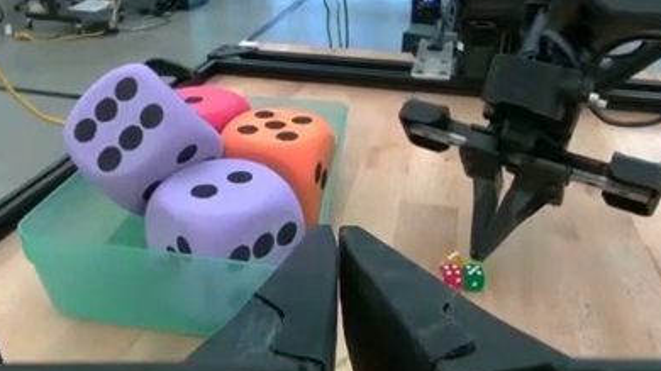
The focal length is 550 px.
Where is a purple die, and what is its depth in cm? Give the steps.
Location: (138, 134)
Endpoints: (93, 182), (178, 97)
Apparent size = sqrt((178 - 93)^2 + (182 - 97)^2) = 120 px
Actual size: about 7.7 cm
Distance = focal length * actual size / apparent size = 550 * 7.7 / 120 = 35.3 cm
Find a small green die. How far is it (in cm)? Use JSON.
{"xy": [473, 270], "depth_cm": 39.0}
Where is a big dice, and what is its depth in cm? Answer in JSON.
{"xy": [273, 136], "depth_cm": 41.6}
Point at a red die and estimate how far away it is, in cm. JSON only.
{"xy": [217, 102], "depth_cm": 47.4}
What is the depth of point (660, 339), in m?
0.345
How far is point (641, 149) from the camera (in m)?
0.576
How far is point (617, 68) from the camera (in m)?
0.669
